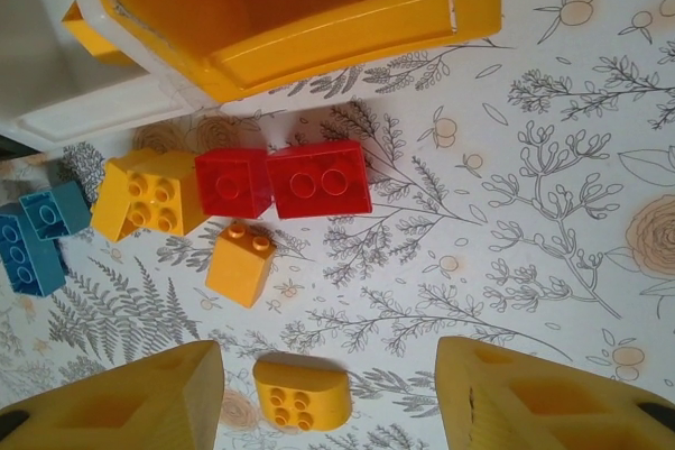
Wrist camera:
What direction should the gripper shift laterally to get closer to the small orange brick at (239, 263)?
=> left
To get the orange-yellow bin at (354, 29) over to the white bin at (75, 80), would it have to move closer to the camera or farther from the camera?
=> farther
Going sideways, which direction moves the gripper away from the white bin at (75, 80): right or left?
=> right
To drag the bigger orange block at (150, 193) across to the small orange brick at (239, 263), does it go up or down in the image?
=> down
